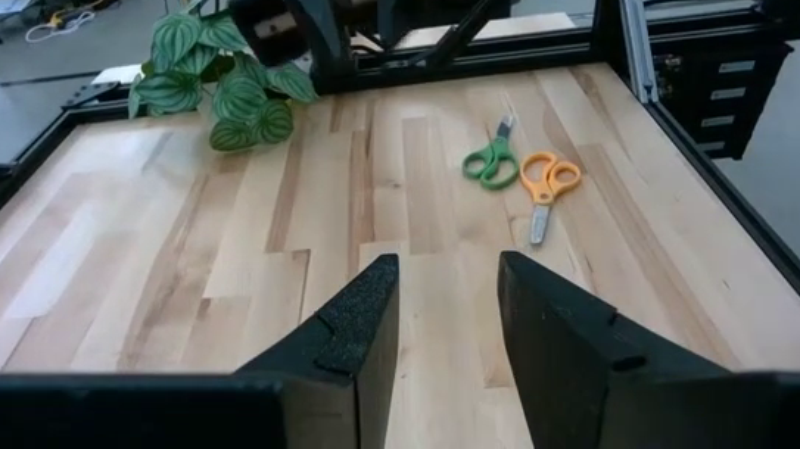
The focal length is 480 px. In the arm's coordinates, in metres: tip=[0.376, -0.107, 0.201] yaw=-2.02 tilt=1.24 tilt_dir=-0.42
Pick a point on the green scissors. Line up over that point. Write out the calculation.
Green scissors: at (494, 153)
Where the gripper would land: below the picture
Gap right in the picture ~ 0.061 m
Gap up in the picture ~ 0.329 m
Picture right, in the arm's axes = (cos(yaw), sin(yaw)) = (cos(-2.02), sin(-2.02)) = (-0.434, -0.901)
Picture up, in the arm's axes = (-sin(yaw), cos(yaw)) = (0.901, -0.434)
Move = gap right * picture right + gap up * picture up = 0.061 * (-0.434, -0.901) + 0.329 * (0.901, -0.434) = (0.270, -0.198) m
Goal = tip + move = (0.376, -0.107) + (0.270, -0.198) = (0.646, -0.305) m
Length of the move = sqrt(0.270**2 + (-0.198)**2) = 0.335 m
Lined up to begin with (within 0.02 m)? 0.335 >= 0.02, so no
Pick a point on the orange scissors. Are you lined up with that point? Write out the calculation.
Orange scissors: at (559, 181)
Where the gripper would land: below the picture
Gap right in the picture ~ 0.115 m
Gap up in the picture ~ 0.281 m
Picture right, in the arm's axes = (cos(yaw), sin(yaw)) = (cos(-2.02), sin(-2.02)) = (-0.434, -0.901)
Picture up, in the arm's axes = (-sin(yaw), cos(yaw)) = (0.901, -0.434)
Move = gap right * picture right + gap up * picture up = 0.115 * (-0.434, -0.901) + 0.281 * (0.901, -0.434) = (0.203, -0.226) m
Goal = tip + move = (0.376, -0.107) + (0.203, -0.226) = (0.579, -0.333) m
Length of the move = sqrt(0.203**2 + (-0.226)**2) = 0.304 m
Lined up (within 0.02 m)? 0.304 >= 0.02, so no
